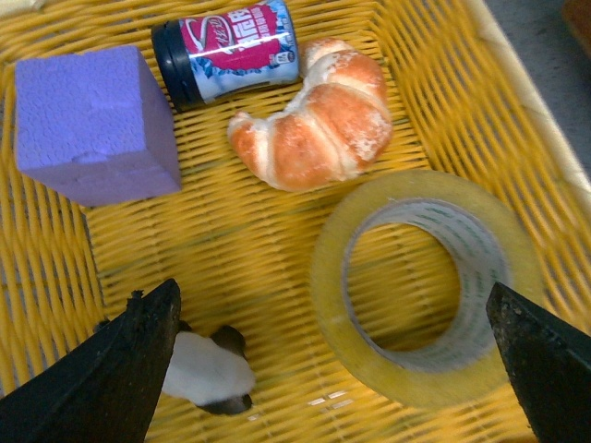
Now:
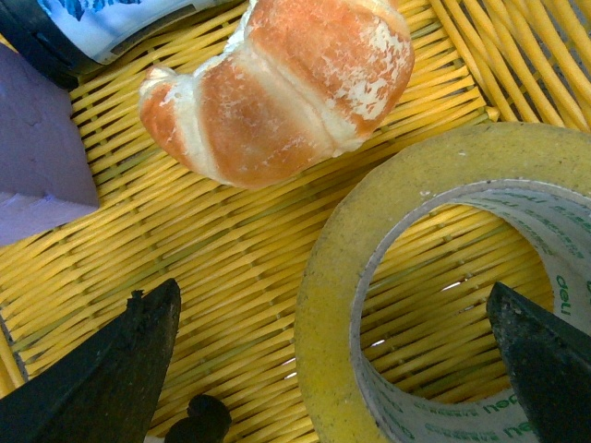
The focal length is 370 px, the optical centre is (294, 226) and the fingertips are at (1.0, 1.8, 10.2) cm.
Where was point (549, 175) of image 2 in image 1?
[453, 200]
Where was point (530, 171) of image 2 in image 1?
[444, 196]
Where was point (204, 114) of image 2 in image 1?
[275, 141]
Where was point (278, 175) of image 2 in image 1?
[307, 184]
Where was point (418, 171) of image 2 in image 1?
[388, 187]
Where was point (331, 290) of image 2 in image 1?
[335, 241]
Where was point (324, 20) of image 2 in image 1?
[349, 105]
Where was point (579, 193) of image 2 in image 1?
[467, 211]
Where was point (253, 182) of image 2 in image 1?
[292, 186]
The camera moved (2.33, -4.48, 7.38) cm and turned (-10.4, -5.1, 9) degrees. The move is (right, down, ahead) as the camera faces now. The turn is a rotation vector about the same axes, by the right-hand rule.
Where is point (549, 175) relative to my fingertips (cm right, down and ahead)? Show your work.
Match in image 1: (453, 200)
Lens distortion: small
With the camera's turn undone = (453, 200) rotated by (10.4, 5.1, -9) degrees = (488, 99)
Parallax in y = 99 - 175 = -76 px
Pixels from centre = 99 - 226 = -127 px
Depth = (focal length * move down - pixels from centre * move ahead) / parallax = (370 * (-4.48) - (-127) * 7.38) / (-76) = (-1657.6 - (-937.26)) / (-76) = -720.34 / (-76) = 9.5 cm
Right of the camera = (x - centre x) * depth / focal length = (549 - 294) * 9.5 / 370 = 6.5 cm
Down from the camera = (y - centre y) * depth / focal length = (175 - 226) * 9.5 / 370 = -1.3 cm
Offset = (right, down, depth) - fingertips = (6.5, -1.3, 9.5) - (1.0, 1.8, 10.2) = (5.5, -3.1, -0.7) cm
If I closed now, would that point be between the fingertips? no
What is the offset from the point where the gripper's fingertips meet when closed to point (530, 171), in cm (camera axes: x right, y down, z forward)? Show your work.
Match in image 1: (444, 196)
Lens distortion: small
With the camera's turn undone = (444, 196) rotated by (10.4, 5.1, -9) degrees = (478, 96)
Parallax in y = 96 - 171 = -75 px
Pixels from centre = 96 - 226 = -130 px
Depth = (focal length * move down - pixels from centre * move ahead) / parallax = (370 * (-4.48) - (-130) * 7.38) / (-75) = (-1657.6 - (-959.4)) / (-75) = -698.2 / (-75) = 9.3 cm
Right of the camera = (x - centre x) * depth / focal length = (530 - 294) * 9.3 / 370 = 5.9 cm
Down from the camera = (y - centre y) * depth / focal length = (171 - 226) * 9.3 / 370 = -1.4 cm
Offset = (right, down, depth) - fingertips = (5.9, -1.4, 9.3) - (1.0, 1.8, 10.2) = (4.9, -3.2, -0.9) cm
If I closed now, would that point be between the fingertips? no
